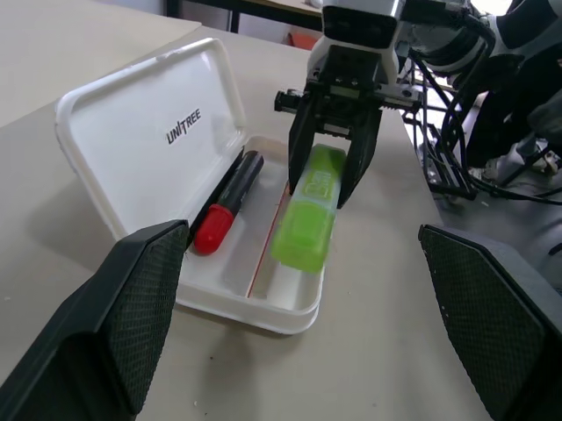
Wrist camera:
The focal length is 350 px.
### Which object has the greater depth, the surface at (401, 57) or the surface at (245, 334)?
The surface at (401, 57).

### If I'm looking through this camera, how far away is the surface at (160, 274) in mm? A rough figure will do.
80 millimetres.

### From this vantage point, how far off is the surface at (306, 224) in mm? A rough figure will do.
178 millimetres.

